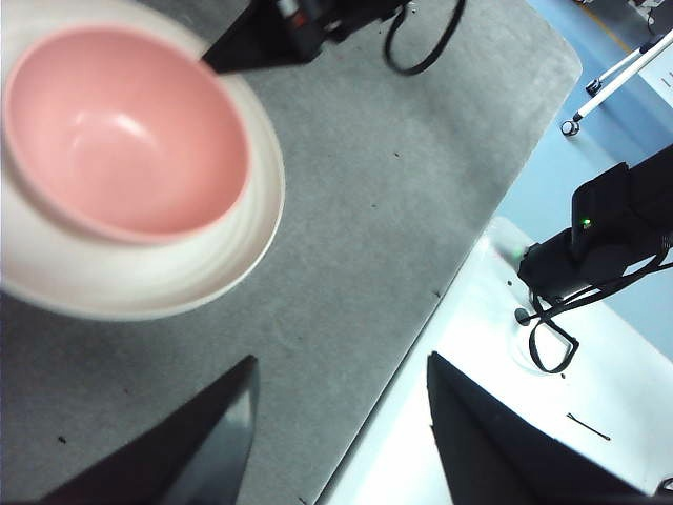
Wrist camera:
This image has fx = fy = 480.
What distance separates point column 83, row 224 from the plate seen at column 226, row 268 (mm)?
80
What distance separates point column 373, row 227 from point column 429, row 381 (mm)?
353
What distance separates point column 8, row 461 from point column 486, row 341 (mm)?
382
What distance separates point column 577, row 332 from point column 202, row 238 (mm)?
427
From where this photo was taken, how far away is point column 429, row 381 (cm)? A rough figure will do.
12
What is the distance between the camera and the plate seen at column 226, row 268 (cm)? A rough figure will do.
29
